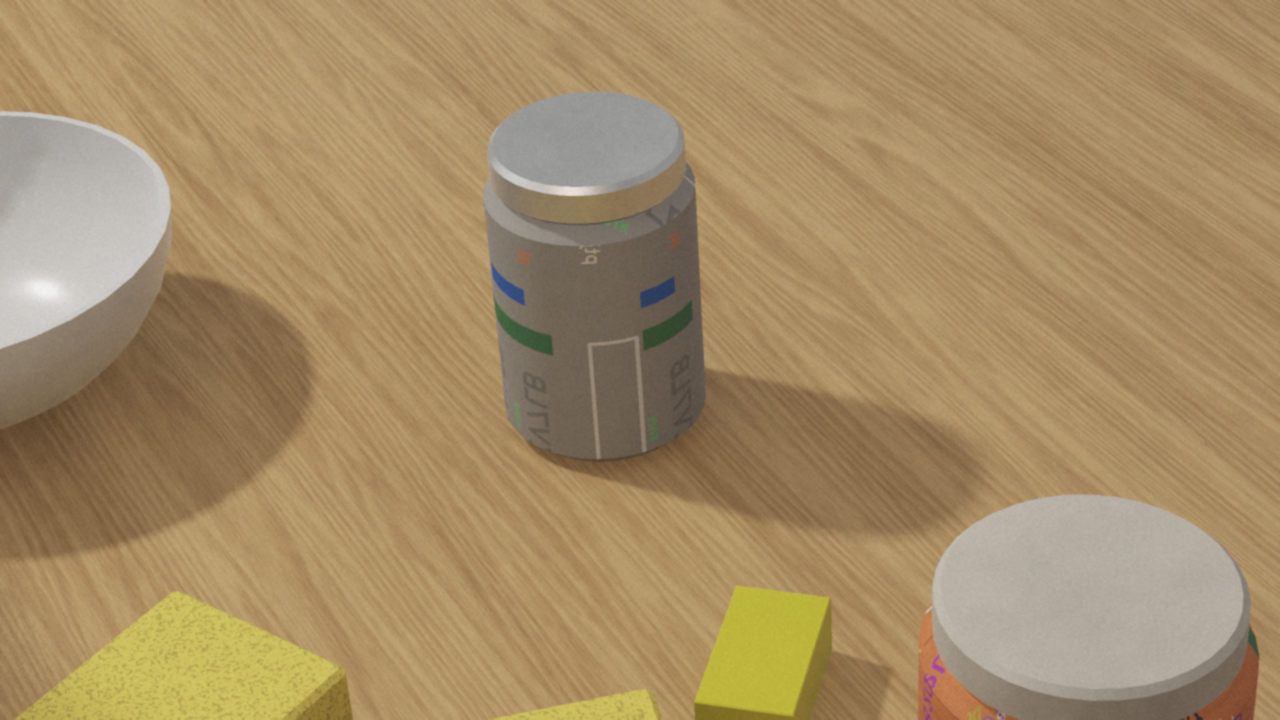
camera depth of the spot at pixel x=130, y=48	48 in
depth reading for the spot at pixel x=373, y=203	44 in
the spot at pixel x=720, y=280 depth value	41 in
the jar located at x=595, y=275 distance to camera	35 in
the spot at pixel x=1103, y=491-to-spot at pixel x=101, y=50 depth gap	12 in
